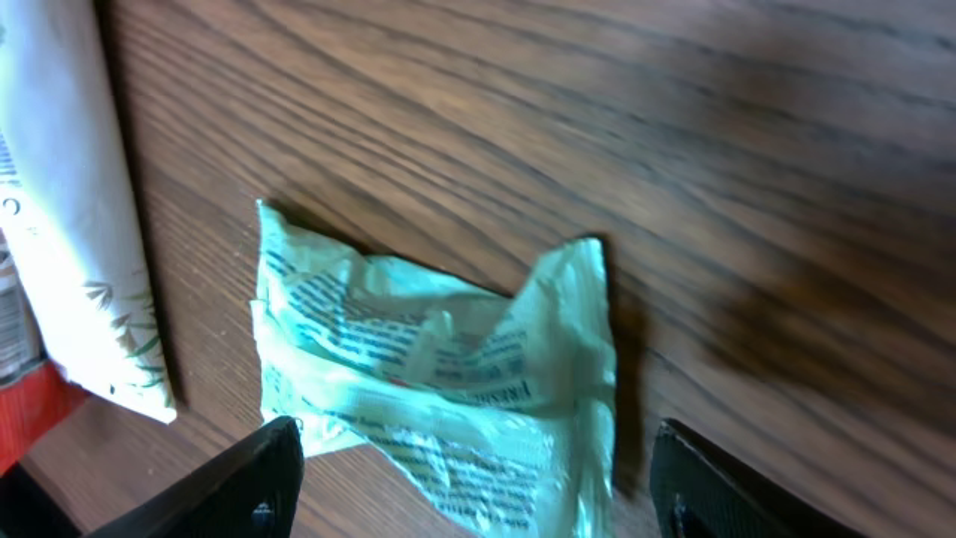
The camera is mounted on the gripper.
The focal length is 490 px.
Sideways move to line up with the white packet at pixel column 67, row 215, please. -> 5.7 inches to the left
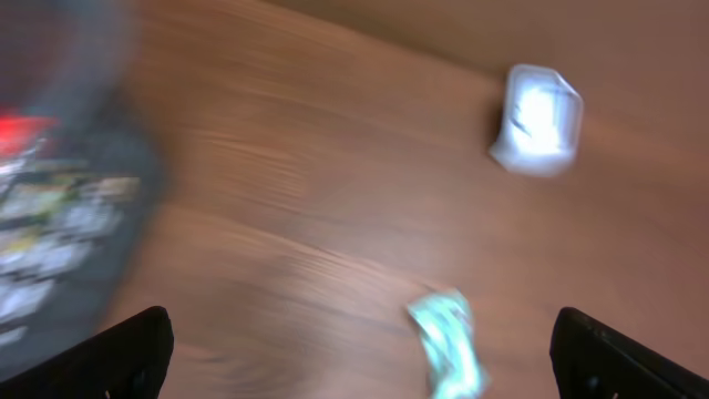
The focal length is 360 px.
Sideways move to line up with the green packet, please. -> 4.7 inches to the right
